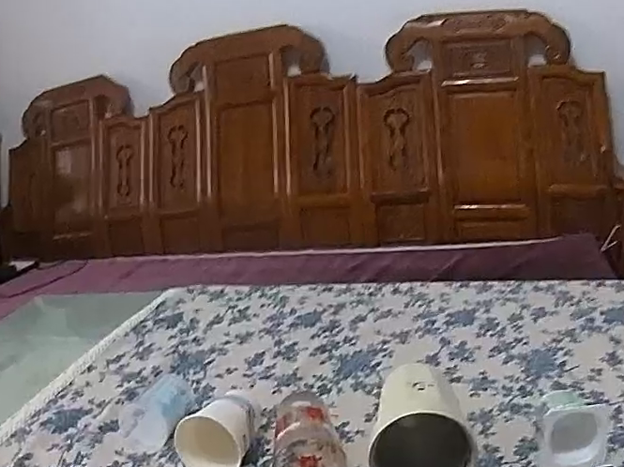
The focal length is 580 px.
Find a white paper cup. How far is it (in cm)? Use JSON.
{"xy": [213, 437], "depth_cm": 53.0}
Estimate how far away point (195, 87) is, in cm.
171.2
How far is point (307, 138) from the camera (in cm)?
164.1
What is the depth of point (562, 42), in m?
1.378
